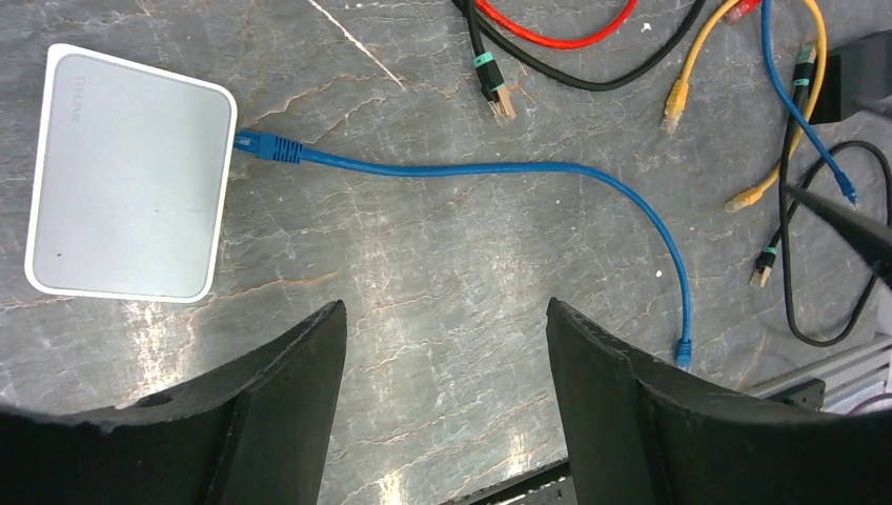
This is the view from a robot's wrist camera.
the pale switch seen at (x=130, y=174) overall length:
4.1 inches.
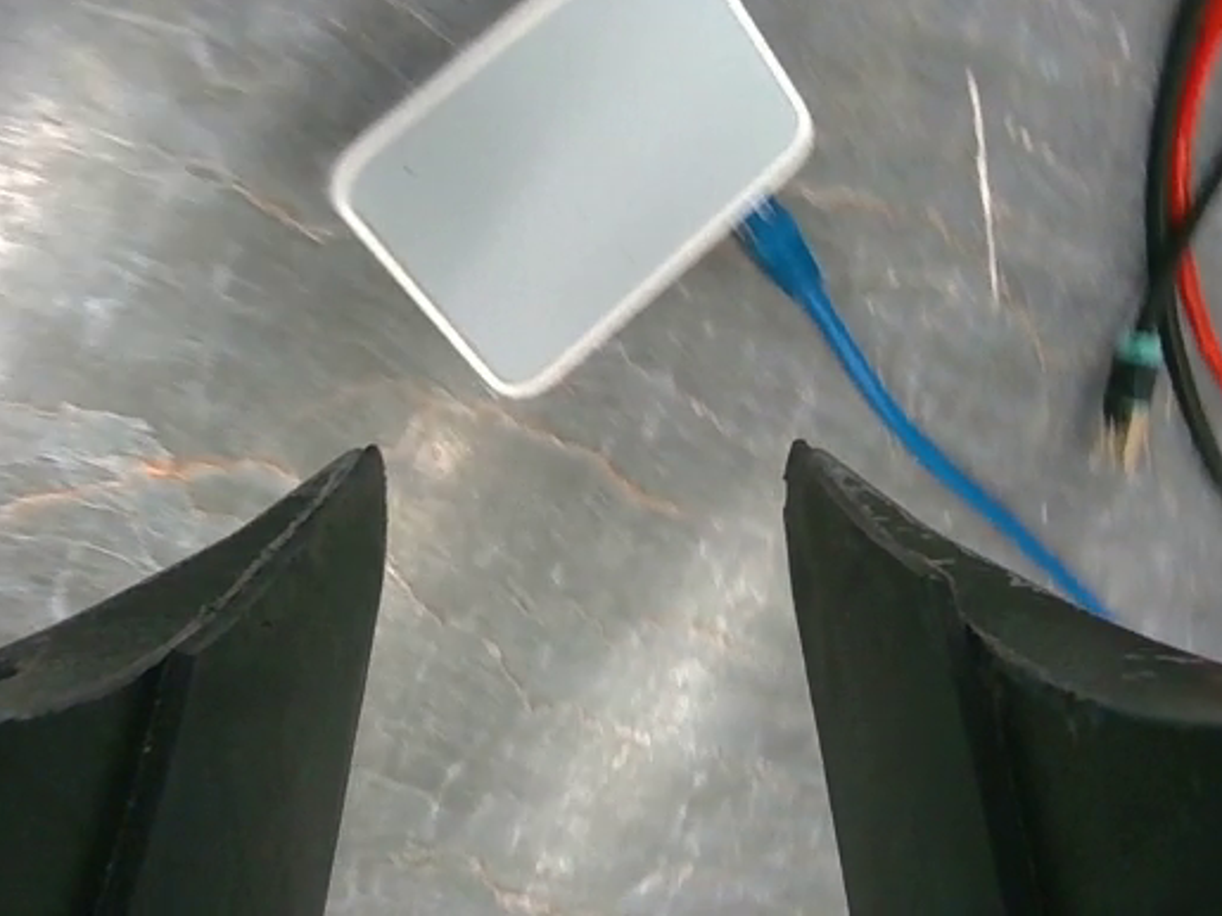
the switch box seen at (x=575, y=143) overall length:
4.1 inches.
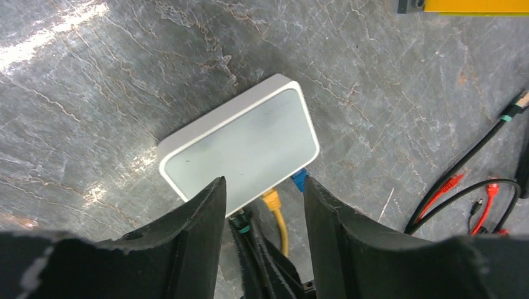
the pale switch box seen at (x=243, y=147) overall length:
4.0 inches.
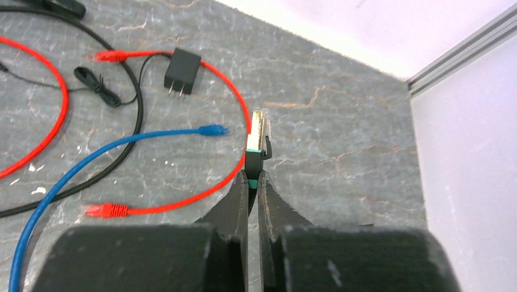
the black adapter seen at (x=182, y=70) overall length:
2.1 inches.
